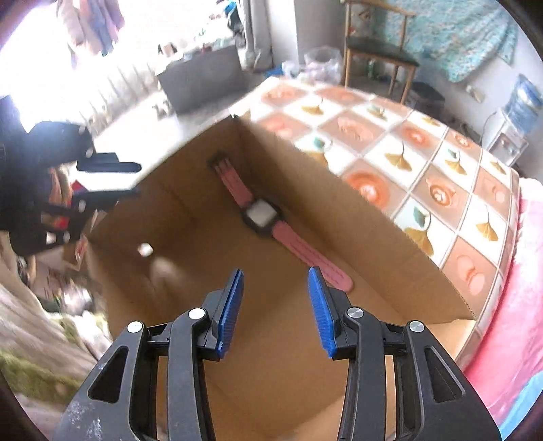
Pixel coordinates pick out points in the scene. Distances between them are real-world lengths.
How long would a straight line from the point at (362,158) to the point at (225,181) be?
Around 214 mm.
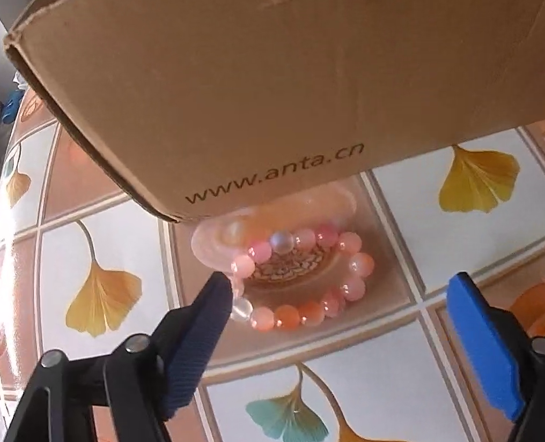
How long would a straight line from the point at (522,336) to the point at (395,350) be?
Around 56 mm.
